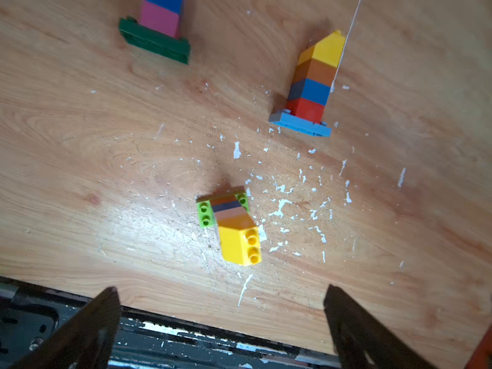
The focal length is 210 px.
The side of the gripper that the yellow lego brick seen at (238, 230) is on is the right.
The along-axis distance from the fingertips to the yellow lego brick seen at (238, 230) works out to 7.3 centimeters.
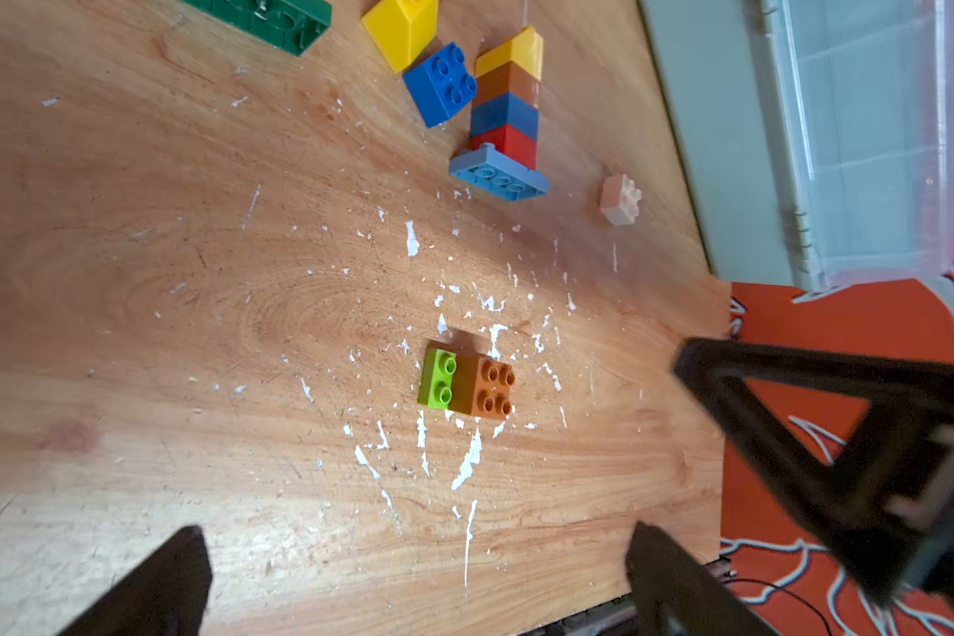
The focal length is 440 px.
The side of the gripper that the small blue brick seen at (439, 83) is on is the right.
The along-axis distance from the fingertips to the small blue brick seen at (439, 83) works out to 20.8 centimeters.
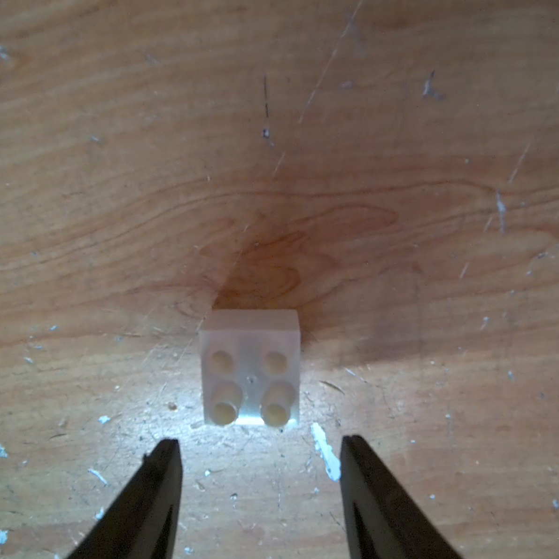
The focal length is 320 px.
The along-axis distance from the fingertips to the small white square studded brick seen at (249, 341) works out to 1.7 centimeters.
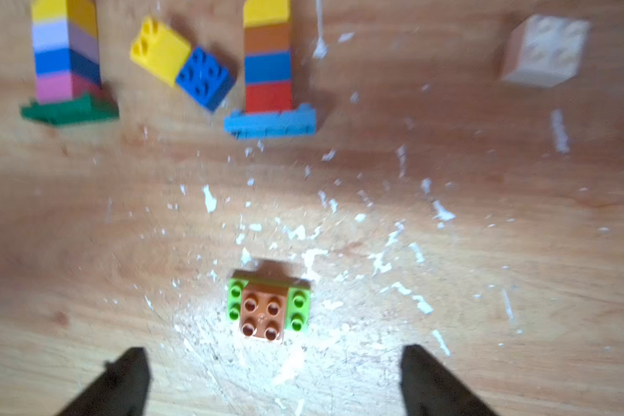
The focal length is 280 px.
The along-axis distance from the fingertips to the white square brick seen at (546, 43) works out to 14.1 centimeters.
